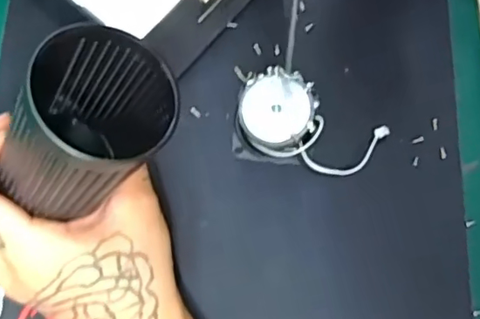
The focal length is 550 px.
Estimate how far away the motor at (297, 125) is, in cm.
33.1
